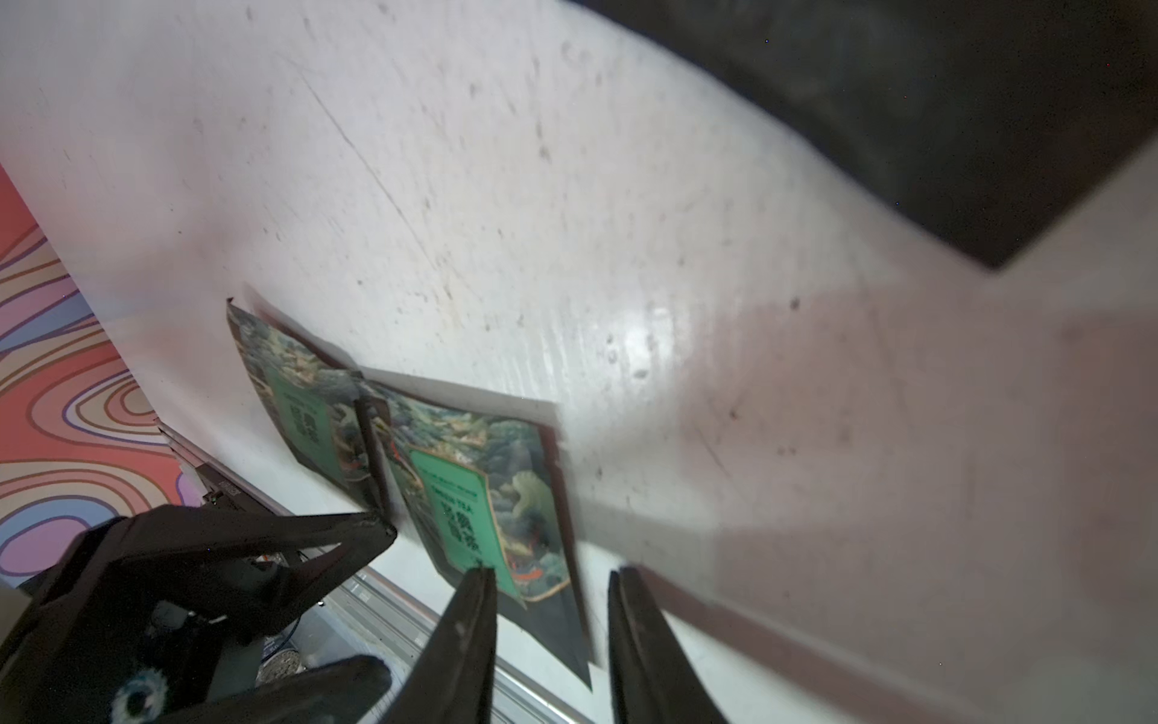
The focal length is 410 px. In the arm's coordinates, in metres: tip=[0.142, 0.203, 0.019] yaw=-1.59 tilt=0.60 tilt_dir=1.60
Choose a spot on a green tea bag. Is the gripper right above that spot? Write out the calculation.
Green tea bag: pixel (489, 501)
Spot straight below the gripper: (589, 553)
Error right in the picture ≈ -0.031 m
Error up in the picture ≈ 0.002 m
Picture right, in the arm's axes = (cos(yaw), sin(yaw)) = (cos(-1.59), sin(-1.59)) = (-0.019, -1.000)
Picture up, in the arm's axes = (-sin(yaw), cos(yaw)) = (1.000, -0.019)
Move = error right × picture right + error up × picture up = -0.031 × (-0.019, -1.000) + 0.002 × (1.000, -0.019) = (0.003, 0.031) m
Target = tip + move = (0.142, 0.203) + (0.003, 0.031) = (0.145, 0.234) m
Distance to move = √(0.003² + 0.031²) = 0.031 m
Lined up (within 0.02 m)? 0.031 ≥ 0.02, so no
